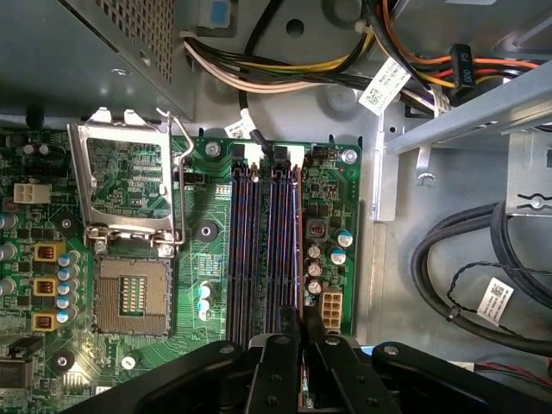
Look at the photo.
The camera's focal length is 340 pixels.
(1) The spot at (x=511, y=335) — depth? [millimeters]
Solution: 169
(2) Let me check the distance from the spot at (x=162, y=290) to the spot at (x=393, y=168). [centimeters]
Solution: 14.1
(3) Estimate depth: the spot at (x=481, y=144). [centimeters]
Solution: 17.1
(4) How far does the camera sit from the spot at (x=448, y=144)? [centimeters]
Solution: 17.8
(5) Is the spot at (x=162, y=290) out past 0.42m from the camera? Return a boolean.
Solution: False
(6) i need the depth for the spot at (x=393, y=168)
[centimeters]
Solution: 18.7
